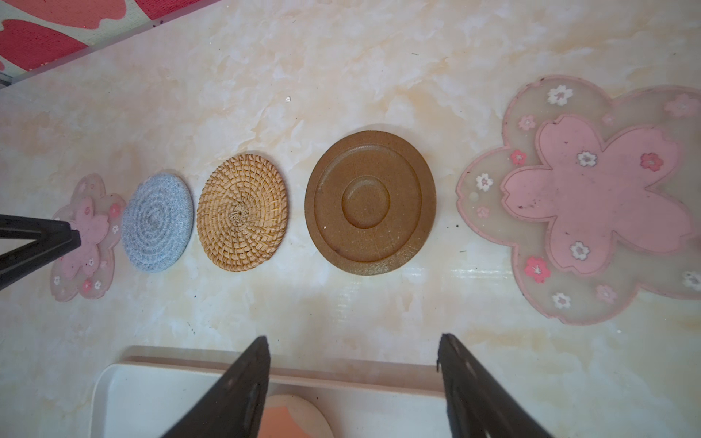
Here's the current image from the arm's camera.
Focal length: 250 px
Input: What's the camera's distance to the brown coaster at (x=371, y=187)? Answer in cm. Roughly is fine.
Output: 20 cm
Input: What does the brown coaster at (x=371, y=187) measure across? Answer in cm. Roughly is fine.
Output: 11 cm
